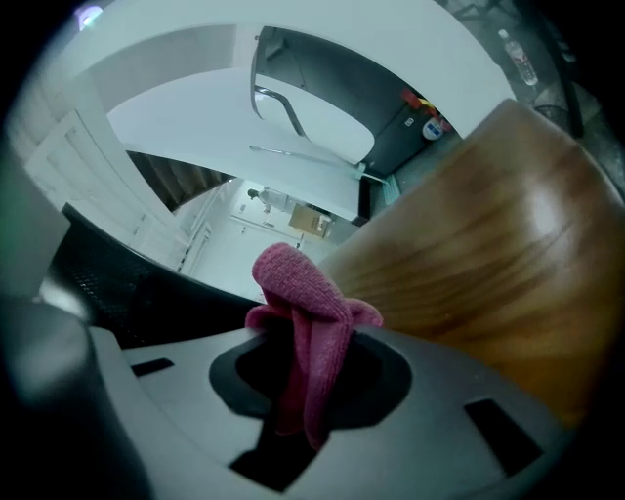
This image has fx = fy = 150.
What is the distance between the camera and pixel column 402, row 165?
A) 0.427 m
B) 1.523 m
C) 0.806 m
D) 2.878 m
C
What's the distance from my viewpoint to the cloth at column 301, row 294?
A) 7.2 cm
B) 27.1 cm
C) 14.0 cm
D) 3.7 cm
A
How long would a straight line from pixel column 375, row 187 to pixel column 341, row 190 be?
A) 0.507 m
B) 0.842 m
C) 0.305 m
C
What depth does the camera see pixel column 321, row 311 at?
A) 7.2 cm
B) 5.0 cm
A
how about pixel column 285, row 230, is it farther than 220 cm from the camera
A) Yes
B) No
A
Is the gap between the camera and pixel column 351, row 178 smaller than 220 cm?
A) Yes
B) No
A
